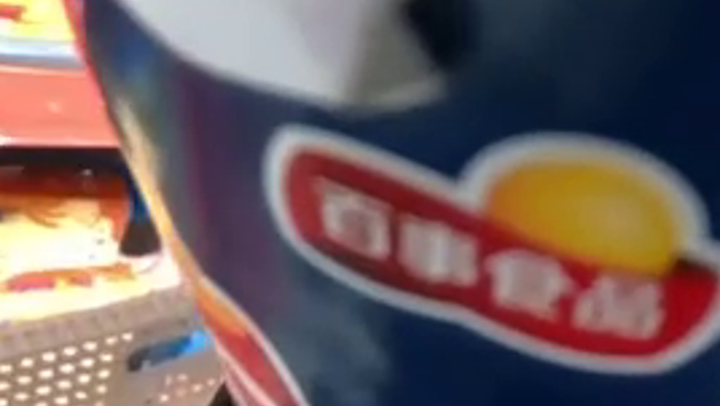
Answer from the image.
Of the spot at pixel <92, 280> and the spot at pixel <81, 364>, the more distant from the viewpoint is the spot at pixel <92, 280>.
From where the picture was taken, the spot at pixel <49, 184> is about 30 inches away.
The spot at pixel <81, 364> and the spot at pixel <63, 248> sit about 12 inches from each other.
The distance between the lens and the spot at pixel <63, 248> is 29 inches.
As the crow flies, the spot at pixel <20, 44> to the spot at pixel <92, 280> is 11 inches.
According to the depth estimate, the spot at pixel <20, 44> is 19 inches from the camera.
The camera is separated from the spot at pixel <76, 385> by 18 inches.
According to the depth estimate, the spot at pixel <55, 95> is 19 inches from the camera.
